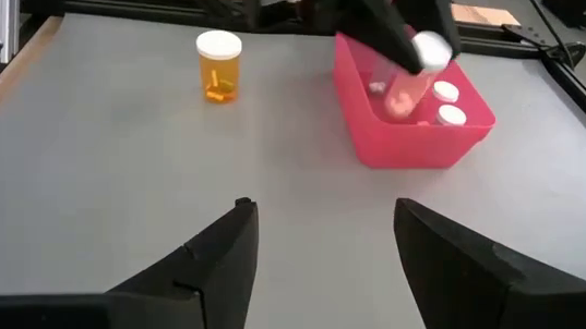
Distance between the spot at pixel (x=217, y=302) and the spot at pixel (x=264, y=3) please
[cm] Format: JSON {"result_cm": 19.3}
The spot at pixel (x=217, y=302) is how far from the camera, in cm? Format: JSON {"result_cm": 7.0}
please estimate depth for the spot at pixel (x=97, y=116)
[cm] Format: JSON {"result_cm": 35.8}
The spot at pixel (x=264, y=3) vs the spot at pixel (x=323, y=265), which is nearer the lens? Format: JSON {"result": "spot at pixel (x=264, y=3)"}
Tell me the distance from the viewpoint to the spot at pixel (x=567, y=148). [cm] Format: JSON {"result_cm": 41.7}
